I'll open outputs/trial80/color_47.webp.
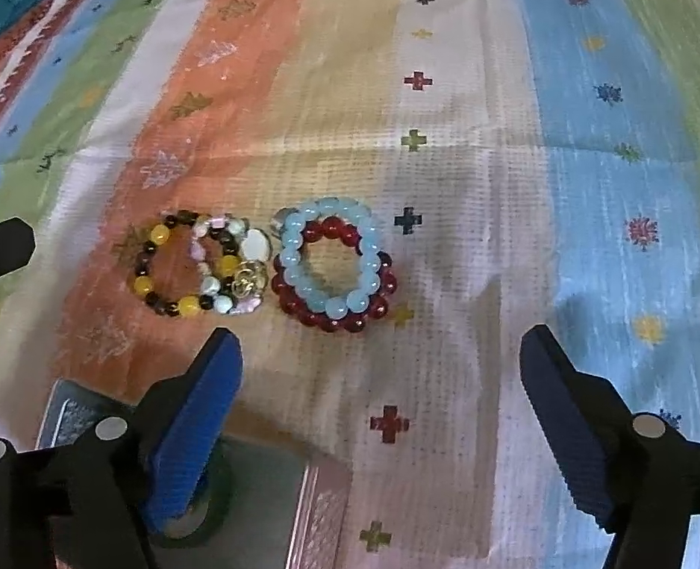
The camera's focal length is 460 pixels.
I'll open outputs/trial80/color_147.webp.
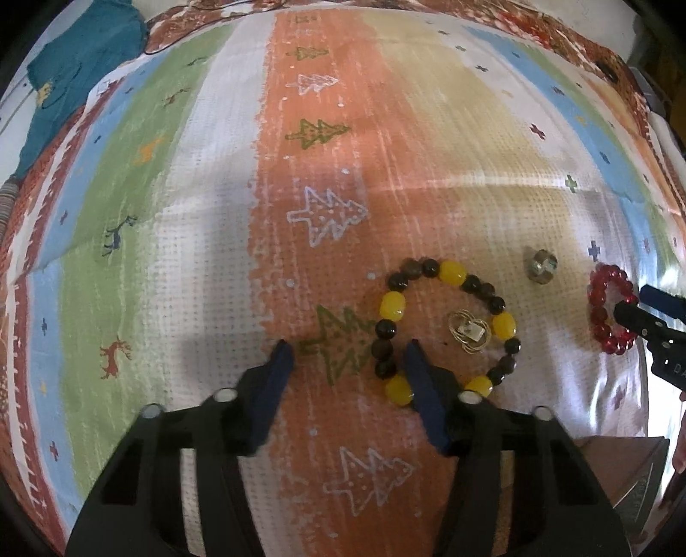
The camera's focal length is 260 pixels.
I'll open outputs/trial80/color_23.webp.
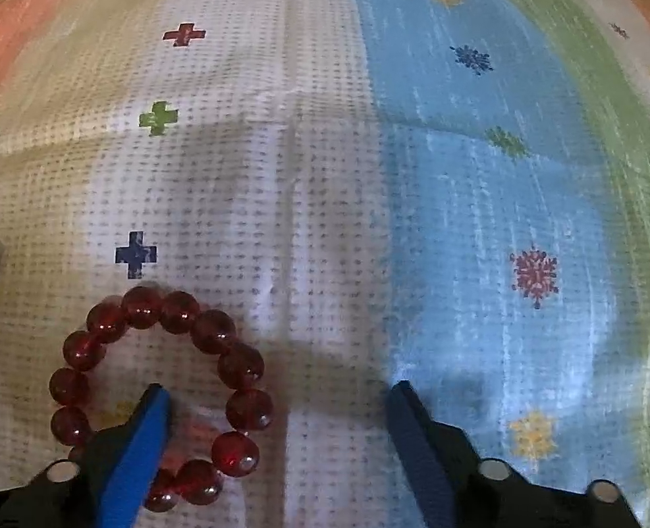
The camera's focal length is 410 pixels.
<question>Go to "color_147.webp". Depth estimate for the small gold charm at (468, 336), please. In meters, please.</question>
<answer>0.119</answer>
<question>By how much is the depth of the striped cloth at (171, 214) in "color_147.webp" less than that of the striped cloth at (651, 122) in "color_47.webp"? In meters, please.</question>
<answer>0.125</answer>
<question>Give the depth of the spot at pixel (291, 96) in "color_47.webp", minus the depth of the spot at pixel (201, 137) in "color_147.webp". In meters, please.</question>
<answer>0.176</answer>
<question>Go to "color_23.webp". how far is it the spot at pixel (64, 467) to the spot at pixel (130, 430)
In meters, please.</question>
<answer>0.019</answer>
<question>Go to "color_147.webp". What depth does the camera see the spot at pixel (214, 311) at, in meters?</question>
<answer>0.118</answer>
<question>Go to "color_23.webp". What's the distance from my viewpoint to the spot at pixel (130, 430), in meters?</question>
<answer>0.081</answer>
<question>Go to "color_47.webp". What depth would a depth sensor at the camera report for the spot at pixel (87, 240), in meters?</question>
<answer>0.312</answer>
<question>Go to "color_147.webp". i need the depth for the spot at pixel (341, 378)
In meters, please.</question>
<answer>0.113</answer>
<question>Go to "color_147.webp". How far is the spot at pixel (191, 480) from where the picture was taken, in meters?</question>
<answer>0.091</answer>
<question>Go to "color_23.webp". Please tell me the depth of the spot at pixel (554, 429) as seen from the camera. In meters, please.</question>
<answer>0.117</answer>
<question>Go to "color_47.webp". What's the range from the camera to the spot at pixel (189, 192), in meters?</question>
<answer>0.311</answer>
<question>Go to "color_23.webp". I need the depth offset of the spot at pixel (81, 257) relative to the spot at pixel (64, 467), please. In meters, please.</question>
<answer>0.060</answer>
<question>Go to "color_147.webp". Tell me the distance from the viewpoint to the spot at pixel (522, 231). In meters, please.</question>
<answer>0.135</answer>
